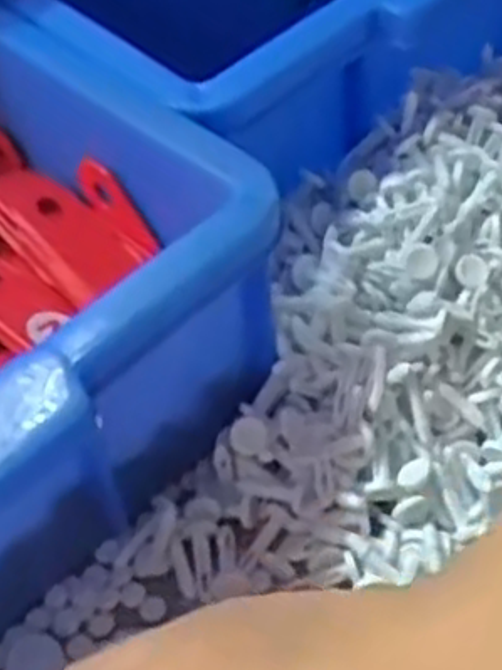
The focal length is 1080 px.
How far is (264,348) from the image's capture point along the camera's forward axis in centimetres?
31.8

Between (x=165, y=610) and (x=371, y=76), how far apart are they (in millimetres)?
175

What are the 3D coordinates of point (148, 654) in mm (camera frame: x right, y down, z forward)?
(-21, 66, 225)

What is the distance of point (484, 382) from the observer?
0.324 meters

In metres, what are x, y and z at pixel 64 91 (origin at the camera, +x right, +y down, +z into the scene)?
(-0.053, -0.070, 0.310)

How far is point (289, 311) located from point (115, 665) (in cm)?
12.8

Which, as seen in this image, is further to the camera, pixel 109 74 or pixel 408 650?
pixel 109 74

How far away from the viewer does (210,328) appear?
29.9 centimetres

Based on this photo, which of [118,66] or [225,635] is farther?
[118,66]

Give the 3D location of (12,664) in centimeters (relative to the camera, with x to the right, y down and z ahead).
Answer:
(-6.4, 8.8, 29.6)

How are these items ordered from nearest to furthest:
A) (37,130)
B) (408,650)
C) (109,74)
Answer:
1. (408,650)
2. (109,74)
3. (37,130)

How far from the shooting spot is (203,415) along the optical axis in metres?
0.322

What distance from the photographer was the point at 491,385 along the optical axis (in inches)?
12.68

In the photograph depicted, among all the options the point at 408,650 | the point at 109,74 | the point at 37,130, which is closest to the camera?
the point at 408,650

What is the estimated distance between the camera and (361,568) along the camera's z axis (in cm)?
30.0

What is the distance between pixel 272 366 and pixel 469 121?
0.117 m

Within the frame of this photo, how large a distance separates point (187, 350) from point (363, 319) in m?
0.057

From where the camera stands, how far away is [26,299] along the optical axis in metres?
0.334

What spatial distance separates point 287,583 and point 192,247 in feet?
0.347

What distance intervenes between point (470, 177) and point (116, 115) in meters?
0.122

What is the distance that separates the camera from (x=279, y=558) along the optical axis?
0.304 meters

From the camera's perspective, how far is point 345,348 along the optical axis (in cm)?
30.8

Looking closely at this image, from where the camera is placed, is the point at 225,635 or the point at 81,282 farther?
the point at 81,282
